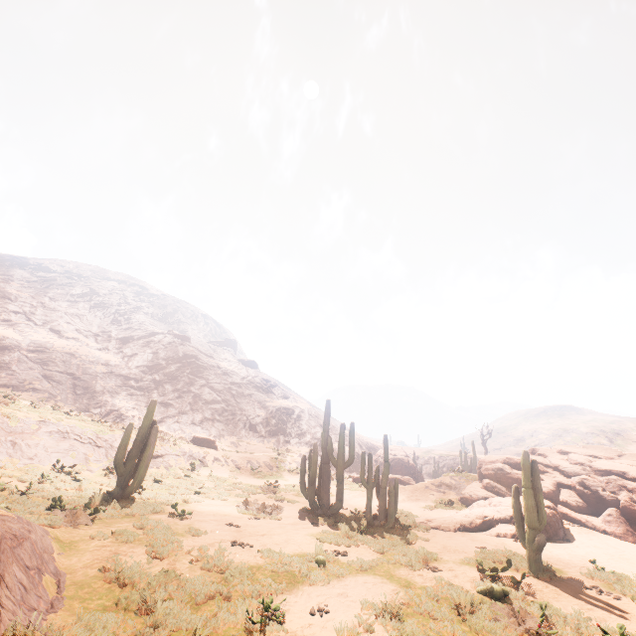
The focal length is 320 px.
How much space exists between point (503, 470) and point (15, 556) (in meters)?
24.5

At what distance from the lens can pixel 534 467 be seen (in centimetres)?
1080

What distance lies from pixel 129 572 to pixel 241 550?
10.4ft

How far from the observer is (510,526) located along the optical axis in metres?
14.9

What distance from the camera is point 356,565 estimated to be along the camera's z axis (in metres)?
8.58

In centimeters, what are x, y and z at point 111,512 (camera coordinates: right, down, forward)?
(-713, 672, 1100)

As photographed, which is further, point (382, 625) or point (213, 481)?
point (213, 481)

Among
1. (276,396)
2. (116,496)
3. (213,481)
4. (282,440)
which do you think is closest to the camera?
(116,496)

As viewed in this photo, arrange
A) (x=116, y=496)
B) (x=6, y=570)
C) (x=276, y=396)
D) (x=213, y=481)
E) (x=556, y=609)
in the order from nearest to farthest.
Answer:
(x=6, y=570)
(x=556, y=609)
(x=116, y=496)
(x=213, y=481)
(x=276, y=396)

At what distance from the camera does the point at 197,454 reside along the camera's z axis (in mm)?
25953

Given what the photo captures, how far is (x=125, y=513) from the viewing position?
10844 millimetres

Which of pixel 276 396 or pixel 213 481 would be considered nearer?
pixel 213 481

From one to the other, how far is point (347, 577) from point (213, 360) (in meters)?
56.8

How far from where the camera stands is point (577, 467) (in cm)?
2033

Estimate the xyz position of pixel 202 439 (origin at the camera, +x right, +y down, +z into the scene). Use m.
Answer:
(-10.57, 11.11, 29.03)

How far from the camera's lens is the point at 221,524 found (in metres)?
11.5

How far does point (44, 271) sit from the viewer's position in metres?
72.2

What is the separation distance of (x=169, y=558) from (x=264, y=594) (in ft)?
8.15

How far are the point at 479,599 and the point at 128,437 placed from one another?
13.6 metres

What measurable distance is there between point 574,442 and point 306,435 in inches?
2091

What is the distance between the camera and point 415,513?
18.4m

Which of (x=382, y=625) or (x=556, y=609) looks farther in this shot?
(x=556, y=609)

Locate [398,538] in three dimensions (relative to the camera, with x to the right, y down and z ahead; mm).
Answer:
(3112, 8458, 12219)
